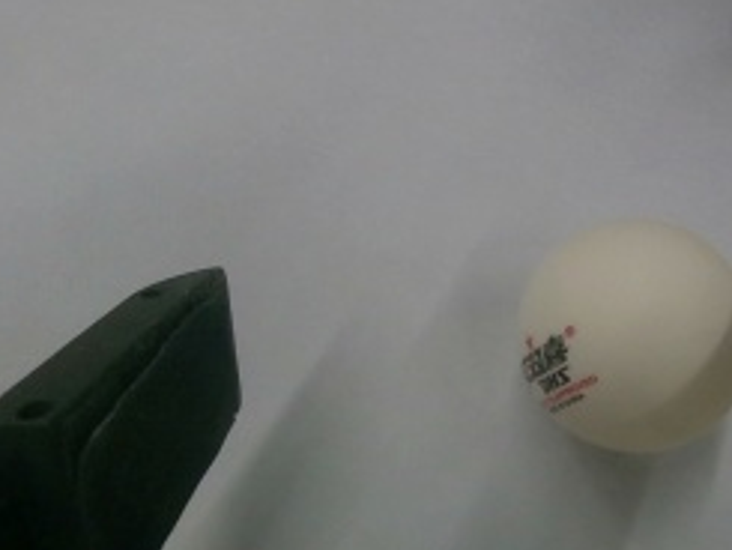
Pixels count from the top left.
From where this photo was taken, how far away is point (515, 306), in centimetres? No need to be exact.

~14 cm

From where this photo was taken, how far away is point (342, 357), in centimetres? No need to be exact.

~13 cm

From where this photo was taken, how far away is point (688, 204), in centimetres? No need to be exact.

~16 cm

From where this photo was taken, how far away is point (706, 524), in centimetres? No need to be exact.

~11 cm

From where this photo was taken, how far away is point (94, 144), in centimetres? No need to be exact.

~16 cm

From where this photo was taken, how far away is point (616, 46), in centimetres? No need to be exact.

~19 cm

